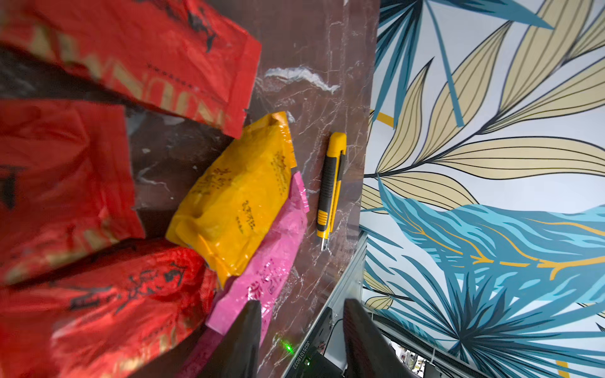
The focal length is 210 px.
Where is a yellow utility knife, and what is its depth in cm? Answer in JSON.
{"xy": [335, 160], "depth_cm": 26.6}
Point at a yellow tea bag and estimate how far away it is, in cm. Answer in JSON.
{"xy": [225, 214], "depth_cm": 11.3}
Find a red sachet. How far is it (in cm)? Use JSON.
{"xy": [164, 51], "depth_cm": 8.5}
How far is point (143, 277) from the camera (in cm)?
9.8
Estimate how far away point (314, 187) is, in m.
0.270
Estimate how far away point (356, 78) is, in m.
0.297
